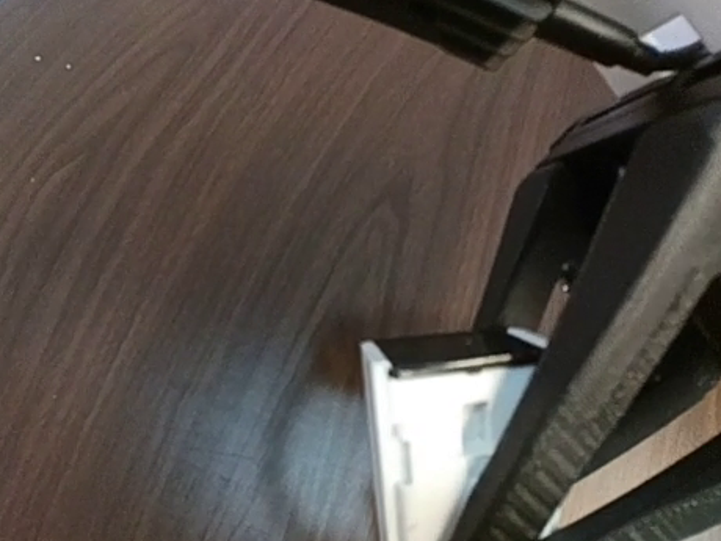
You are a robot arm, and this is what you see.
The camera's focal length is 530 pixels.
### Is it the case that the spot at pixel (245, 36) is closer to the camera than the spot at pixel (383, 7)?
no

### Is it the case that the spot at pixel (601, 129) is closer to the camera than the spot at pixel (141, 61)?
yes

### From the spot at pixel (154, 246), how far is the spot at pixel (601, 129)? No need to be exact.
0.23 m

### Depth to the spot at pixel (198, 309), please. No need to be exact.
0.24 m

